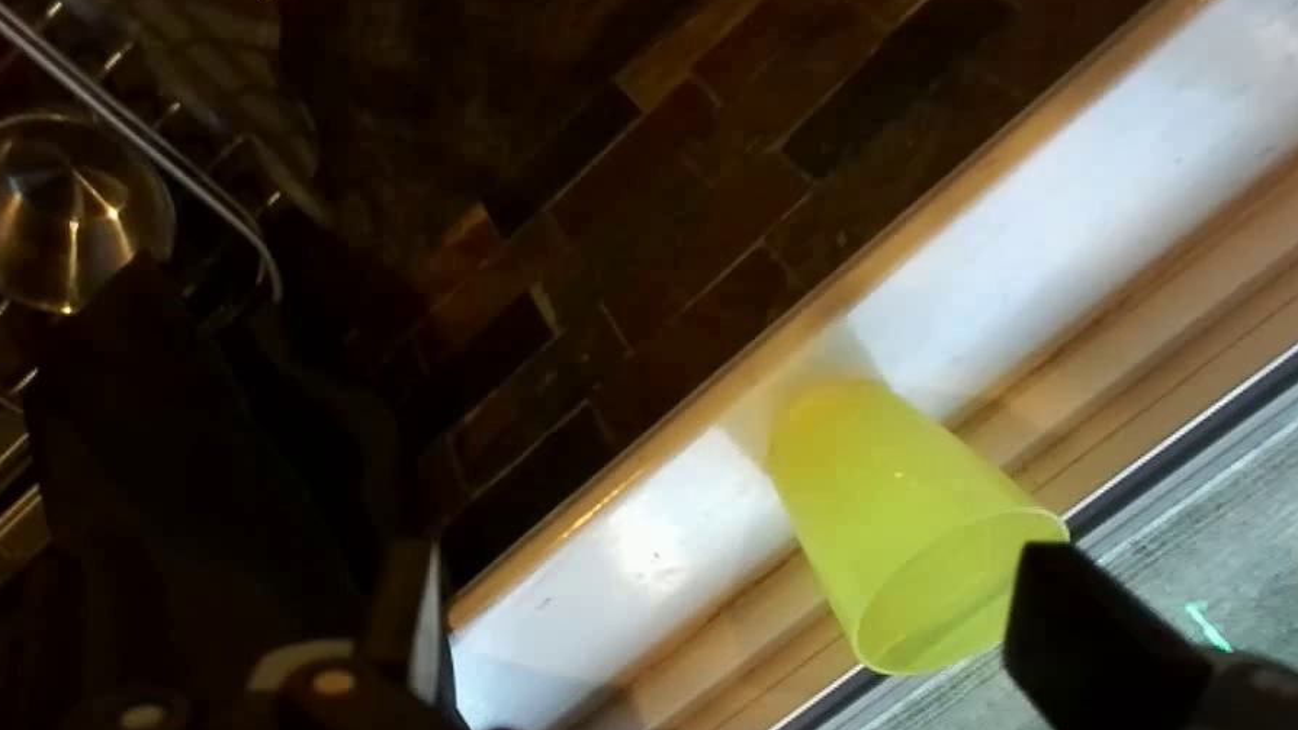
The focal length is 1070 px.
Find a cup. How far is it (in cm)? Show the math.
Position in the image: (913, 520)
Edges: (831, 604), (957, 440)
Size in pixels = √((957 - 831)² + (604 - 440)²) = 207 px
True size ≈ 6.6 cm
Distance from the camera = focal length · true size / size in pixels = 1070 · 6.6 / 207 = 34.1 cm
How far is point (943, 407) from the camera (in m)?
0.410
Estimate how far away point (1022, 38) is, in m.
0.395
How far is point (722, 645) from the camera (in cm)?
45.6
